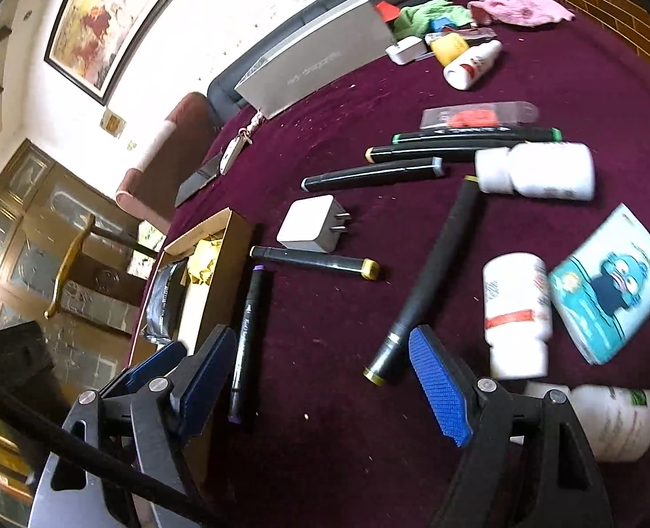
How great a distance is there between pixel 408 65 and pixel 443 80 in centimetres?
8.3

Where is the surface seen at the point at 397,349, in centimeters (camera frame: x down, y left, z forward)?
(4.8, -4.0, 14.3)

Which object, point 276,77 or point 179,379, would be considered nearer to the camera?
point 179,379

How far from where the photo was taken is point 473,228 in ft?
0.506

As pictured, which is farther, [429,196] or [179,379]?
[429,196]

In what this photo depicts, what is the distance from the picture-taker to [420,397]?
0.131 metres

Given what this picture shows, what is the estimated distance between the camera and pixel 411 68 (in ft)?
0.905

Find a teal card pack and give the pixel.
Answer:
(609,278)

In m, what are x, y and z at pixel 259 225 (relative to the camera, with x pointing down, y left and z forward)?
(-0.045, 0.075, 0.308)

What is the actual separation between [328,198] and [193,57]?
6.117ft

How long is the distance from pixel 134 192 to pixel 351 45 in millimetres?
1275

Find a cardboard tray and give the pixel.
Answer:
(201,296)

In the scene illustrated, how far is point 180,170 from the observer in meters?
1.346

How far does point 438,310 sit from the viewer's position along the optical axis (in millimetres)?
148

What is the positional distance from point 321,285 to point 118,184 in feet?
10.754

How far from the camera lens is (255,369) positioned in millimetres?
213

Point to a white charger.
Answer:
(312, 225)

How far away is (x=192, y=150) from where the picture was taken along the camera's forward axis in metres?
1.414

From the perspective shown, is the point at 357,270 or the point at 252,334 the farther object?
the point at 252,334

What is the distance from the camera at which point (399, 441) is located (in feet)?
0.409
